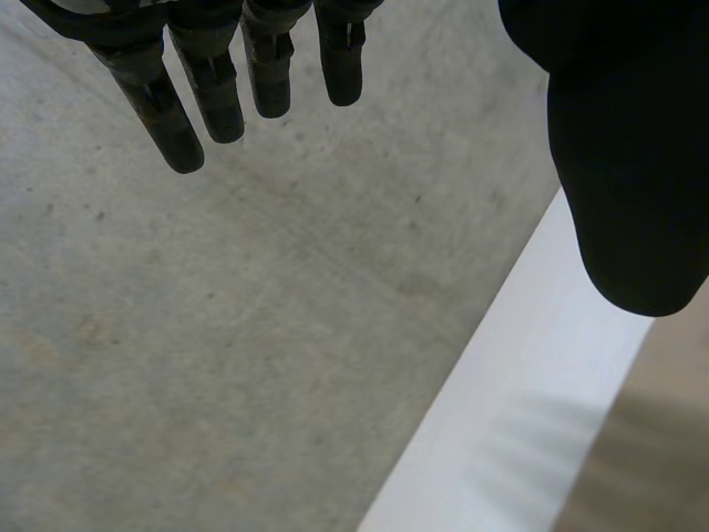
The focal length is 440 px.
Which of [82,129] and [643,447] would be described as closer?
[643,447]

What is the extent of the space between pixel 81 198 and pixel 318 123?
0.323 metres

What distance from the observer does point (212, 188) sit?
1.882 feet

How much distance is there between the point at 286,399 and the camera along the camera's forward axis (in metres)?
0.547

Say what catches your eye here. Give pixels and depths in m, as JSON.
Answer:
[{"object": "grey concrete wall", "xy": [223, 334], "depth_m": 0.547}]

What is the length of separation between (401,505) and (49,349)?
44.5 centimetres

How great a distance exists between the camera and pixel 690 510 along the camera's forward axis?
0.199 meters

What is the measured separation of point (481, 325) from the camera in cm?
59.0

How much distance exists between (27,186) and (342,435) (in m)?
0.503

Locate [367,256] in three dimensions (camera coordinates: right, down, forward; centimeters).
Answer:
(1.6, -1.8, 59.3)

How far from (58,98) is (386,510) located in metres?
0.656

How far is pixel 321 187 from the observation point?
0.598m

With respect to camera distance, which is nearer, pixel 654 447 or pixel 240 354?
pixel 654 447

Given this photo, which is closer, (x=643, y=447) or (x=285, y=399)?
(x=643, y=447)

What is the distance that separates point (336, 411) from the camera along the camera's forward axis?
1.818 ft

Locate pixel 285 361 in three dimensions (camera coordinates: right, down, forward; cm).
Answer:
(-9.0, 11.7, 55.4)

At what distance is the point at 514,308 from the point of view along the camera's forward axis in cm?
52.1

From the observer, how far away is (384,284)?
1.938ft
